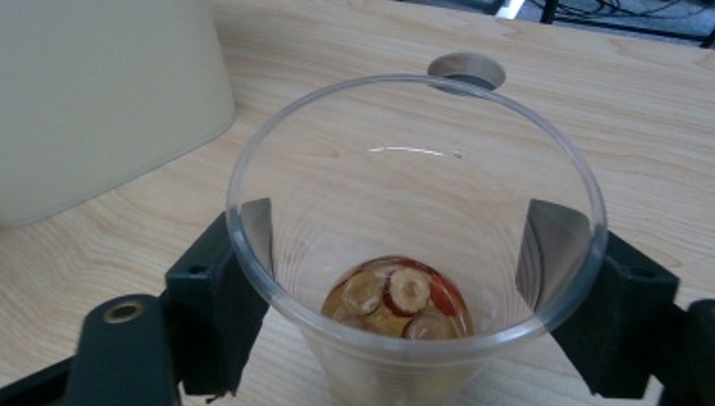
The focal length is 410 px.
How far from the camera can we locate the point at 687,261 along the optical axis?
16.9cm

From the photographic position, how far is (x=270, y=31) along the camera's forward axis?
12.71 inches

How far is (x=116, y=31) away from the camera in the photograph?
0.576 feet

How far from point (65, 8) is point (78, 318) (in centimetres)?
12.4

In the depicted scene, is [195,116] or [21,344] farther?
[195,116]

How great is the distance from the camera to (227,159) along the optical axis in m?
0.228

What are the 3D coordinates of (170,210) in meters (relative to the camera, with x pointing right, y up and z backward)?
(-0.094, -0.004, -0.205)

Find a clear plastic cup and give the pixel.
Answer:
(419,269)

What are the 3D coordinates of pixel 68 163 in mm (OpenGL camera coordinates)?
(-139, 19, -197)

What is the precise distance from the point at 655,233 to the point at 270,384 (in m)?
0.174

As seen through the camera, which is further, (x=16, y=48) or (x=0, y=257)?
(x=0, y=257)

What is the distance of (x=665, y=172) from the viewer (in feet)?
0.664

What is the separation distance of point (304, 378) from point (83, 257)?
12.2 cm

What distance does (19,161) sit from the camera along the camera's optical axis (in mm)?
184

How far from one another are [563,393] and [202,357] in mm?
126

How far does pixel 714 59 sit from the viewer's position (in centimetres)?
26.4

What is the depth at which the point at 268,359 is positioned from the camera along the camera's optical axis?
0.153 metres

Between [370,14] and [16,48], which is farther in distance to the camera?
[370,14]
